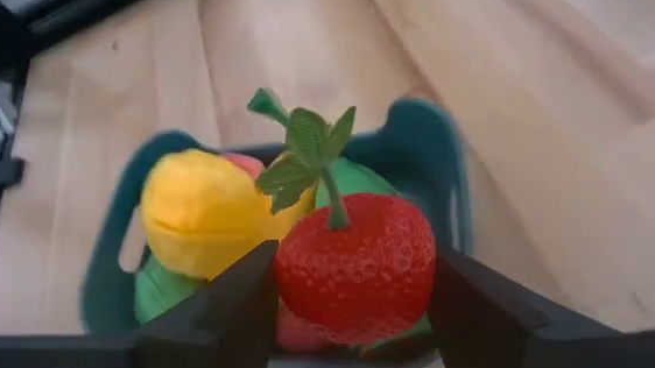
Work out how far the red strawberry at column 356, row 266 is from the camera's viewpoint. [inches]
The depth is 3.3 in.

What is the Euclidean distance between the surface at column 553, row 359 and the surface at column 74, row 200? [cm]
Approximately 30.9 cm.

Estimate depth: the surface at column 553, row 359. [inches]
Depth: 2.2 in.

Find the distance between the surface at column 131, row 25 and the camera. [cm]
Roughly 36.8 cm.

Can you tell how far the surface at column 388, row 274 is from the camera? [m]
0.084 m, roughly.

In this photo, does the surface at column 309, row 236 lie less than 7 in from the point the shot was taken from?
Yes.

